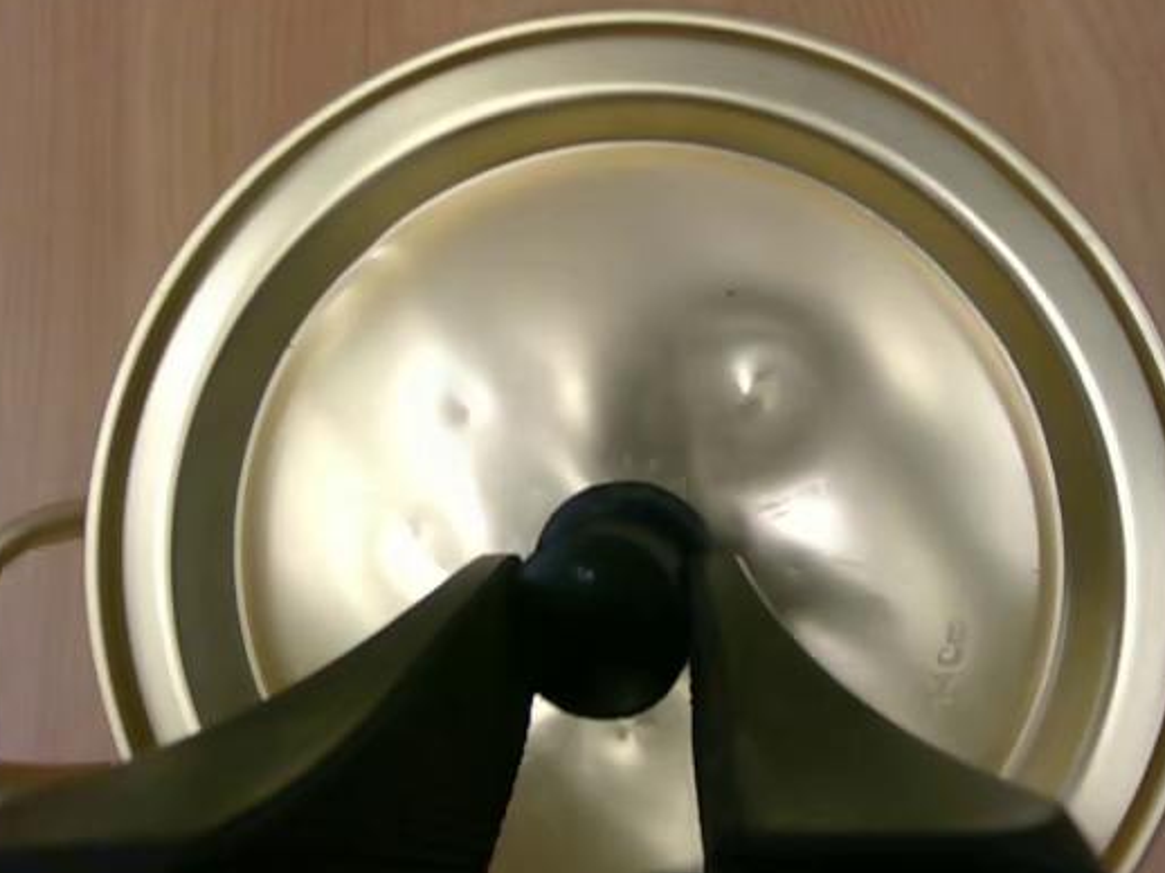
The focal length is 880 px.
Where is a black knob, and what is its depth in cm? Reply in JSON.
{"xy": [612, 595], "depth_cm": 11.6}
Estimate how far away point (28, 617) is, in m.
0.226
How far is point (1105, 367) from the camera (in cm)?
14.3
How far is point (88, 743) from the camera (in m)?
0.220
